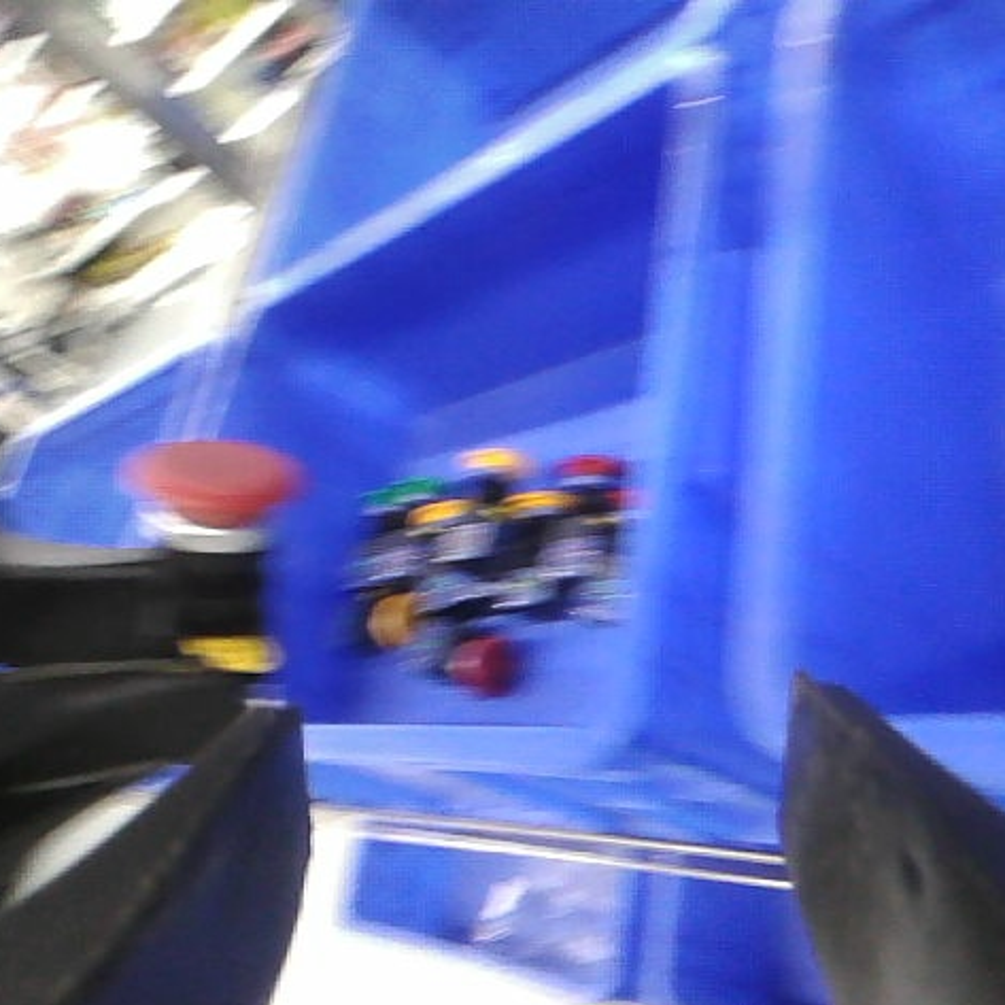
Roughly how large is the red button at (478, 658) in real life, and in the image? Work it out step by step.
True size: about 3.8 cm
Endpoints: (457, 648), (514, 676)
Apparent size = sqrt((514 - 457)^2 + (676 - 648)^2) = 64 px
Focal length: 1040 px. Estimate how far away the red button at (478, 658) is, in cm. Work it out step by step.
Distance from the camera = focal length * true size / apparent size = 1040 * 3.8 / 64 = 61.8 cm
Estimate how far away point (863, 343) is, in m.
0.372
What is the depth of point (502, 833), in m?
0.589
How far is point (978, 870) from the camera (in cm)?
7.7
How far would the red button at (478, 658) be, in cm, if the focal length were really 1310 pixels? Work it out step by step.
Distance from the camera = focal length * true size / apparent size = 1310 * 3.8 / 64 = 77.8 cm
